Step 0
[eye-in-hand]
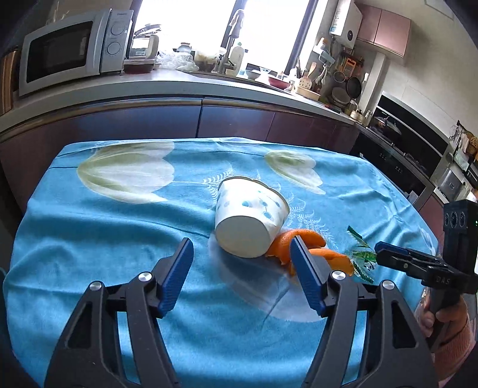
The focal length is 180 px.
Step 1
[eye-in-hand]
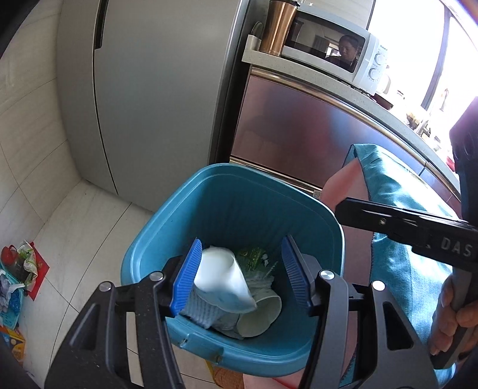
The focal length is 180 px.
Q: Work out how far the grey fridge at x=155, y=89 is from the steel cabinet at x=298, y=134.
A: around 46.1 centimeters
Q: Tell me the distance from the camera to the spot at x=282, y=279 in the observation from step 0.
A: around 16.6 centimeters
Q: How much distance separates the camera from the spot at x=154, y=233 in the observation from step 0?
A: around 16.2 centimeters
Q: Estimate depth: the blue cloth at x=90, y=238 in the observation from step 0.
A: around 12.9 centimeters
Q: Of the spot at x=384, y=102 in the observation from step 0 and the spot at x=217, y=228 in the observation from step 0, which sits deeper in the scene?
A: the spot at x=384, y=102 in the observation from step 0
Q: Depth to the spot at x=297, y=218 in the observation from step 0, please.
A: around 24.5 centimeters
